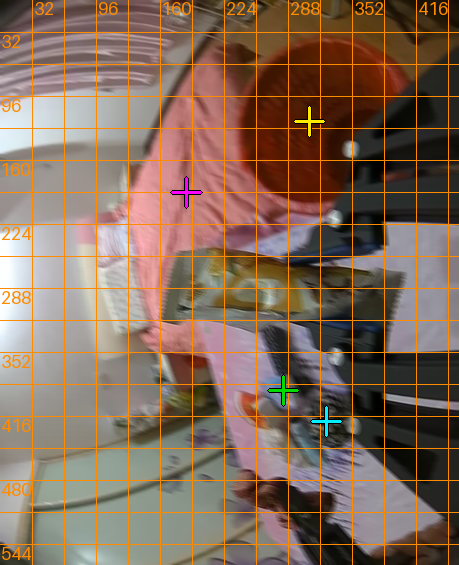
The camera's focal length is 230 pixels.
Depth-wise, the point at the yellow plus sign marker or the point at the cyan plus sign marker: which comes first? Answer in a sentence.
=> Between the point at the yellow plus sign marker and the point at the cyan plus sign marker, the one that comes first in depth is the point at the cyan plus sign marker.
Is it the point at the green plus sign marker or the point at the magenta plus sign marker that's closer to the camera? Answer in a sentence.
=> In the comparison between the point at the green plus sign marker and the point at the magenta plus sign marker, the closer to the camera is the point at the green plus sign marker.
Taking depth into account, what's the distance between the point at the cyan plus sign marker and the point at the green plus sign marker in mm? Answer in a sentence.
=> The distance from the point at the cyan plus sign marker to the point at the green plus sign marker is 81 millimeters.
